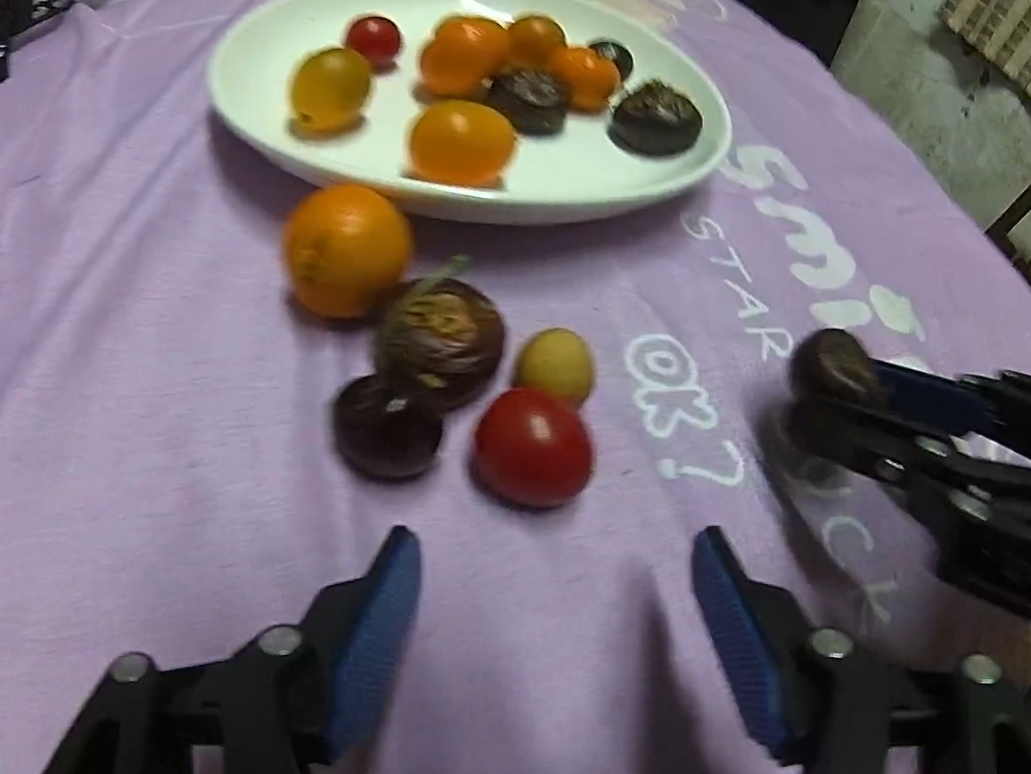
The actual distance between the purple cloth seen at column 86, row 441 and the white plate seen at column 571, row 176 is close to 20.9 cm.
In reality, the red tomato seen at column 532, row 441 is 3.1 cm wide.
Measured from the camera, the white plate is 22.3 cm away.
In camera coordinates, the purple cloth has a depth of 11.6 cm.
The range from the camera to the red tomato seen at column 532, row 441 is 13.6 cm.
